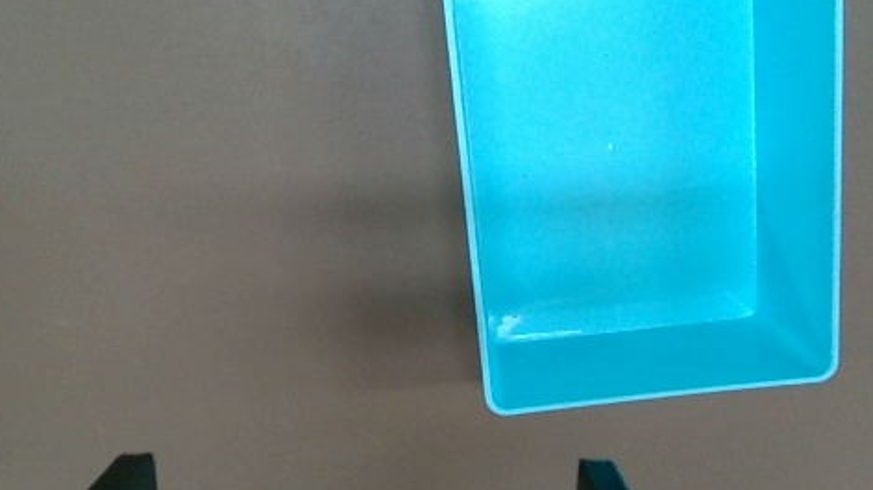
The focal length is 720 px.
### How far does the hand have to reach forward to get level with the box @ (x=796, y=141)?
Around 13.2 in

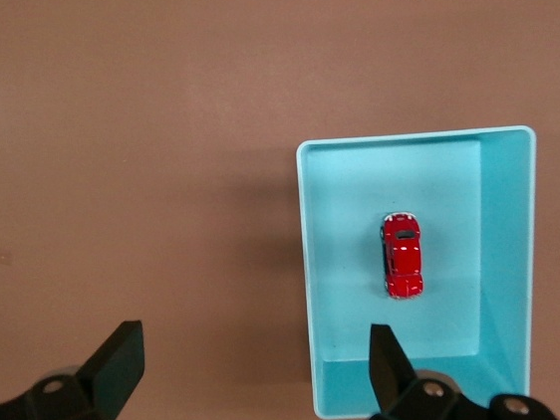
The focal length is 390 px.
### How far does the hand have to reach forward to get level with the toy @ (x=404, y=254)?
Around 11.8 in

